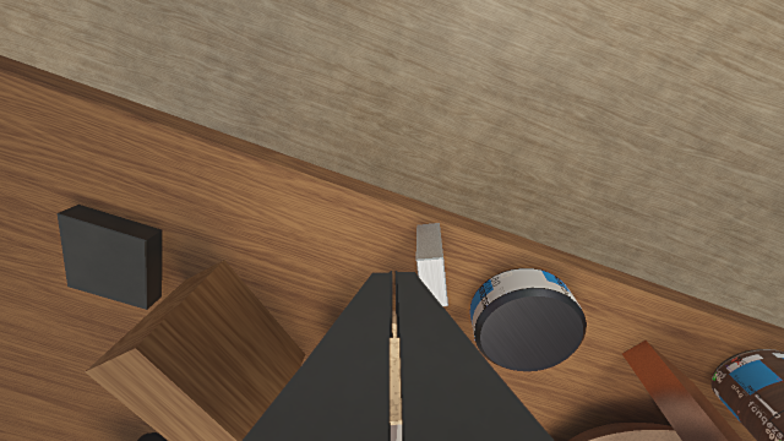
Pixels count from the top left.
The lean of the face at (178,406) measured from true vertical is 90°.
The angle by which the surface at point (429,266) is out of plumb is 89°.
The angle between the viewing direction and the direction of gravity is 25°.
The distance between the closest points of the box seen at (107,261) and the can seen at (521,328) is 272 mm.
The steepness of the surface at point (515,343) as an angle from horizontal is 0°.
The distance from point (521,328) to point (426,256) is 104 mm.
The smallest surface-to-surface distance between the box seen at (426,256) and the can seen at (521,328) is 36 mm.
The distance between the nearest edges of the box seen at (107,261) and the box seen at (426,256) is 217 mm.
